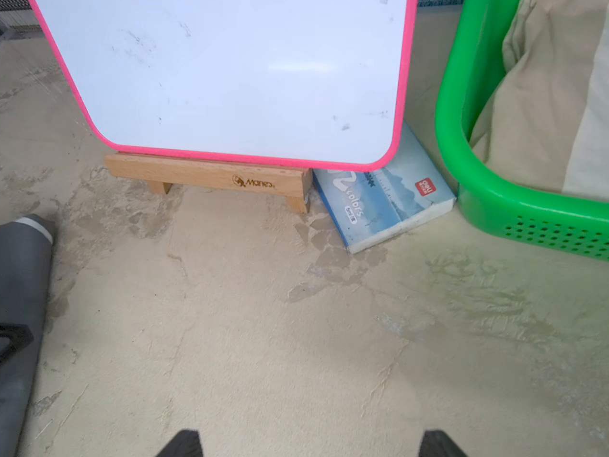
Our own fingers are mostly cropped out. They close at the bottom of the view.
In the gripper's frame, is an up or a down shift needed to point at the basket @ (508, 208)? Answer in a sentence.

For pointing at the basket @ (508, 208), the required vertical shift in the gripper's own frame is up.

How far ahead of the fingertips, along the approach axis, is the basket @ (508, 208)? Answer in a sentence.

Along where the gripper points, the separation between its tips and the basket @ (508, 208) is 116 mm.

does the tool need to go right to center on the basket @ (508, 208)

yes

